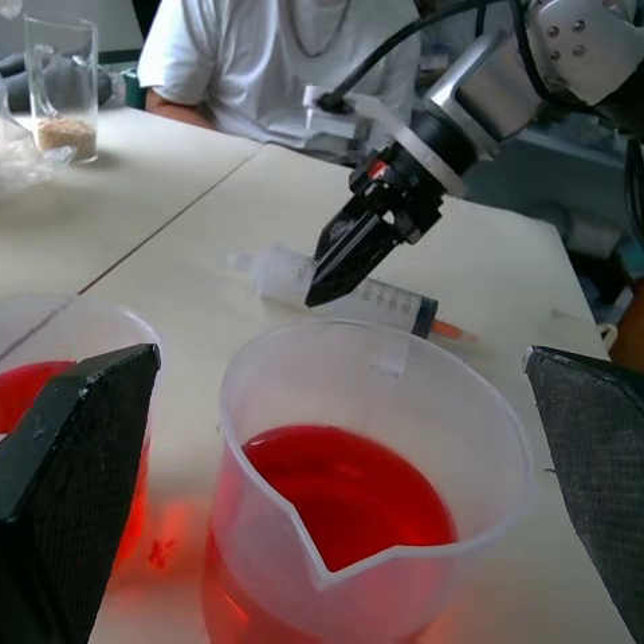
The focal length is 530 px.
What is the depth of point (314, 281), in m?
0.340
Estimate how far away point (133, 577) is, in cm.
20.3
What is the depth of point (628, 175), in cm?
30.0
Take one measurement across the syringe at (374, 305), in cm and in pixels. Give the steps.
Real size ≈ 19.9 cm
Endpoints: (230, 257), (475, 339)
Size in the image = √((475 − 230)² + (339 − 257)²) = 258 px
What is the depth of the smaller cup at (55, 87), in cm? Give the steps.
Real size ≈ 5.9 cm
Endpoints: (30, 87), (97, 87)
Size in the image = 97 − 30 = 67 px
Depth = focal length × real size ÷ size in the image = 530 × 5.9 ÷ 67 = 46.7 cm
